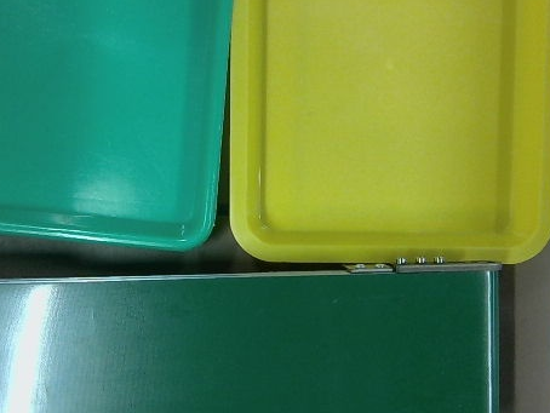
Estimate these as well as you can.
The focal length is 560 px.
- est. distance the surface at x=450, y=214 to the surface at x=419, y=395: 156 millimetres.
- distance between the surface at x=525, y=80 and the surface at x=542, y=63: 20 millimetres.
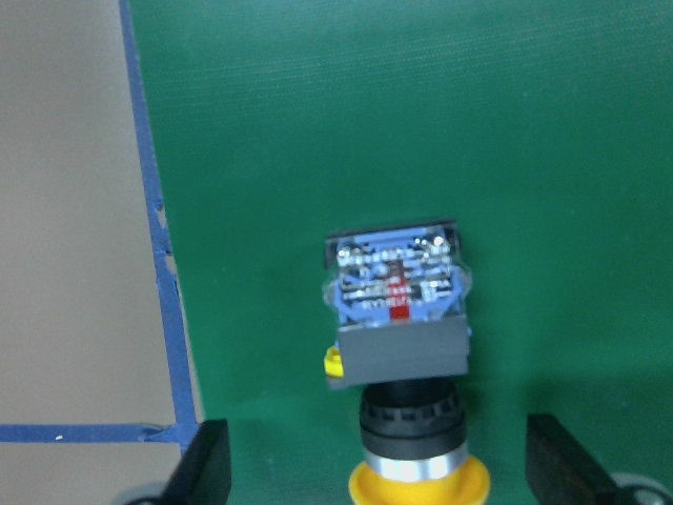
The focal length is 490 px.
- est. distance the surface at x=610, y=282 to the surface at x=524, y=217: 31 millimetres.
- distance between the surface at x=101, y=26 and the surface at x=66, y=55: 21 millimetres.
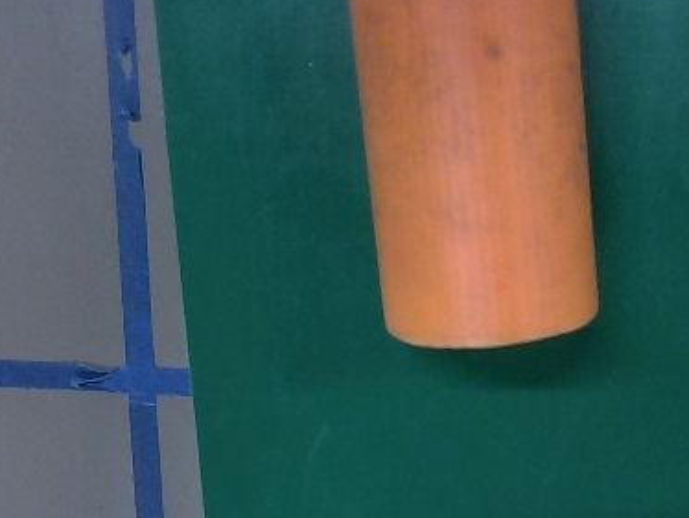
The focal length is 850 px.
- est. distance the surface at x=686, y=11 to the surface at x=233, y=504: 159 millimetres.
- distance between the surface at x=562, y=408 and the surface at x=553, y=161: 73 millimetres.
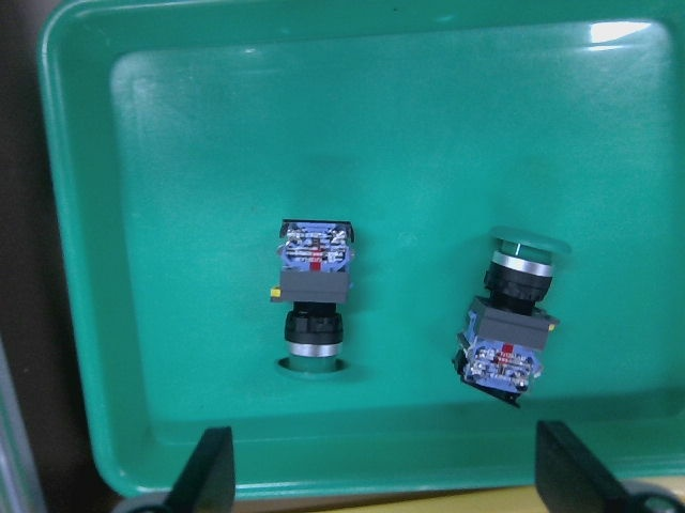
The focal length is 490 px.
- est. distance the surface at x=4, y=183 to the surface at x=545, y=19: 292 millimetres.
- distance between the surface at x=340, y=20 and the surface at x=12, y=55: 172 millimetres.
